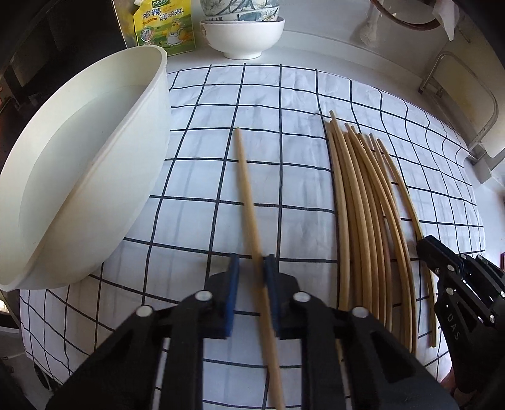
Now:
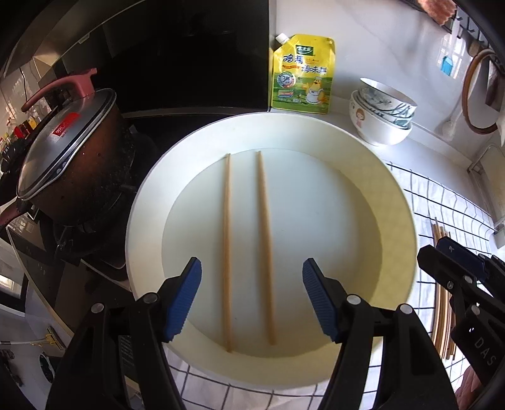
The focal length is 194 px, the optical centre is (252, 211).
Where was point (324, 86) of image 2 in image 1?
[184, 24]
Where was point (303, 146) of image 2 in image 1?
[121, 80]
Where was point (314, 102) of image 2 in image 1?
[176, 43]
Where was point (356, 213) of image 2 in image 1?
hidden
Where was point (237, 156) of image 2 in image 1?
[78, 111]
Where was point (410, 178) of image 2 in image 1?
[280, 72]
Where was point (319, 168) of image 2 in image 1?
[131, 92]
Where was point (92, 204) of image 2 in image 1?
out of view
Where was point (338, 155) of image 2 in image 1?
[144, 72]
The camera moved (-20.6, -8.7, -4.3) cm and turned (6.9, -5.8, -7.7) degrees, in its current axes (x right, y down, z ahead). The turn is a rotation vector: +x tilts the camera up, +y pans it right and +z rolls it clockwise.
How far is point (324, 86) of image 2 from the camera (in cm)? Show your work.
In image 1: (184, 24)
Lens distortion: too large to triangulate
Depth by eye ≈ 31.5 cm
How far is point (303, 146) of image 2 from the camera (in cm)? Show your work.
In image 1: (121, 80)
Lens distortion: too large to triangulate
Depth by eye ≈ 25.3 cm
